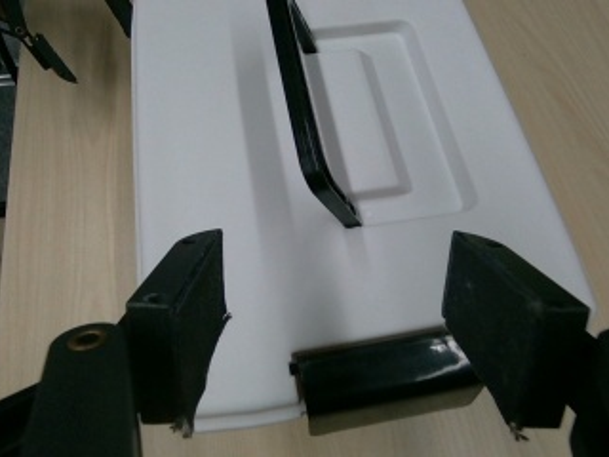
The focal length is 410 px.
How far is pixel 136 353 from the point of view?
69mm

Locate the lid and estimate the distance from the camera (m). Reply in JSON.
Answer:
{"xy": [216, 172], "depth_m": 0.180}

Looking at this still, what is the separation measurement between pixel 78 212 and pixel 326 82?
0.770 feet

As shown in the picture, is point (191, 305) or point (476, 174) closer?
point (191, 305)

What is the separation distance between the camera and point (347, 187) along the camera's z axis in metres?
0.181

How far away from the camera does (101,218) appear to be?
12.76 inches

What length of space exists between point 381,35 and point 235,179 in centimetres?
11.5

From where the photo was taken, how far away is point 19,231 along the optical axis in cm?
31.9

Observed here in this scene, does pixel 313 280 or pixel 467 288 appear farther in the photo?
pixel 313 280

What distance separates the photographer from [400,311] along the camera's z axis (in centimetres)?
15.8

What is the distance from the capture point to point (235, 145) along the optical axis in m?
0.186

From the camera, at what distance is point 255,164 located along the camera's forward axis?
0.181 meters

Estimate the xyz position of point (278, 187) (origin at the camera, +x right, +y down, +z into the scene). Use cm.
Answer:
(-1.1, -1.8, 17.7)

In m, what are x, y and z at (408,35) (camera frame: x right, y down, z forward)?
(0.054, -0.101, 0.218)

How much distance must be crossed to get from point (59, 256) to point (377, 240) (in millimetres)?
261

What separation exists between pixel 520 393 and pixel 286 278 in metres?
0.099

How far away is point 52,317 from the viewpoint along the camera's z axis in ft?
0.970

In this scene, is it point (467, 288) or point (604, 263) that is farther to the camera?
point (604, 263)
